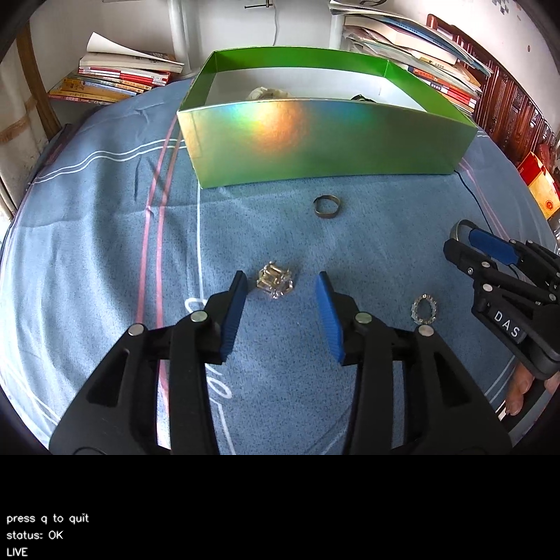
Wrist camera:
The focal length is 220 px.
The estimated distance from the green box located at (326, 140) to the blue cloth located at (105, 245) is 8 inches.
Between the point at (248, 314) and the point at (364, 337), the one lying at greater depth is the point at (248, 314).
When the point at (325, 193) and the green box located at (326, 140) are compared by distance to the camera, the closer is the green box located at (326, 140).
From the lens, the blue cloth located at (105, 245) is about 5 inches away.
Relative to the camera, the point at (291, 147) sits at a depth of 6 inches.
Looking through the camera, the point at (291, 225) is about 6 inches away.
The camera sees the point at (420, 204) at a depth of 6 inches.
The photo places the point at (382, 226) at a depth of 6 inches.
